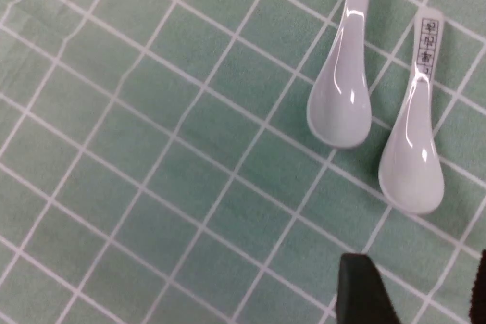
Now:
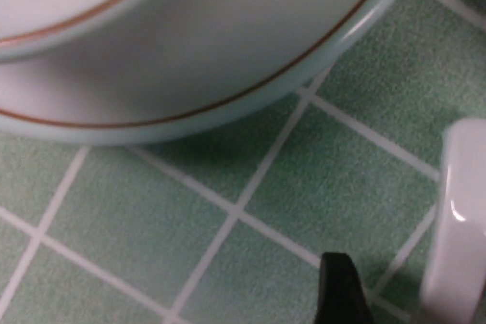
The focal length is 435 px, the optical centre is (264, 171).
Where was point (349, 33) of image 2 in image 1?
out of view
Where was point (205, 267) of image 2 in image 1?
[252, 17]
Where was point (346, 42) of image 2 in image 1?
out of view
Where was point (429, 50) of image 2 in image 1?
out of view
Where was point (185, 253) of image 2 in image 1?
[243, 10]
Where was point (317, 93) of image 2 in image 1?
out of view
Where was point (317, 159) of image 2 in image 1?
out of view
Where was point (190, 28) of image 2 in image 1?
out of view
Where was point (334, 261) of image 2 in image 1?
on the gripper
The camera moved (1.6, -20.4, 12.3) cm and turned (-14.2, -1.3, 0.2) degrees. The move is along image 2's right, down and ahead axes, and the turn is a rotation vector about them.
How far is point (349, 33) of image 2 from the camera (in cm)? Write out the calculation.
Same point in image 1: out of view, so can't triangulate
Estimated depth ≈ 10.3 cm
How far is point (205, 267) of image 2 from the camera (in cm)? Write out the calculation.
Same point in image 1: (252, 17)
Lens distortion: small
Corrected for the turn = (252, 17) rotated by (14.2, 1.3, -0.2) degrees = (260, -119)
Disparity in y = -119 - 267 = -386 px
Pixels from centre = -119 - 171 = -290 px
Depth = (focal length × move down - pixels from centre × move ahead) / disparity = (435 × (-20.4) - (-290) × 12.3) / (-386) = (-8874 - (-3567)) / (-386) = -5307 / (-386) = 13.7 cm
